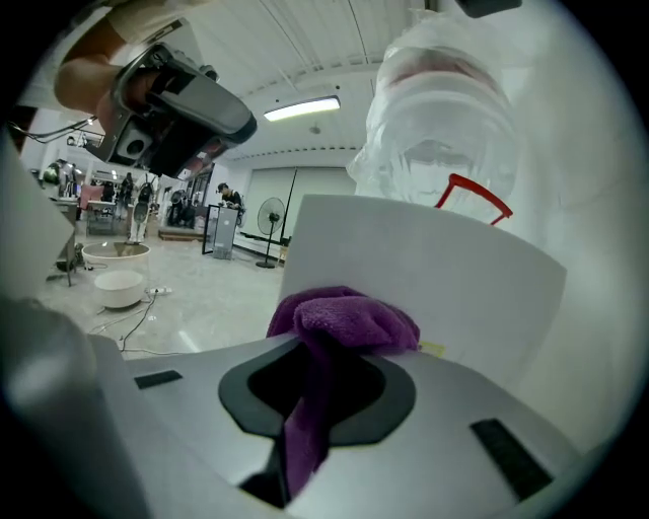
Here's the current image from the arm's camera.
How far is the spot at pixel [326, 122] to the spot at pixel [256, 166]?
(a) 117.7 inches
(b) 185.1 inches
a
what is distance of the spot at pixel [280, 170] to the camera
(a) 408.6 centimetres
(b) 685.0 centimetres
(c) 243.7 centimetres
a
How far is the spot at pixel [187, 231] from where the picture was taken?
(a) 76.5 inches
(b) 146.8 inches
b
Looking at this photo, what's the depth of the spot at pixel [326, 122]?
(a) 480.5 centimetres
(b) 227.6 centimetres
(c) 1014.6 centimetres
b
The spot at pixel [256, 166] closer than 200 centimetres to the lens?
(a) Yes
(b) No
b
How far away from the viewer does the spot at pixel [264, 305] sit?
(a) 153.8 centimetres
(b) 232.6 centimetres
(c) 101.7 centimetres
a
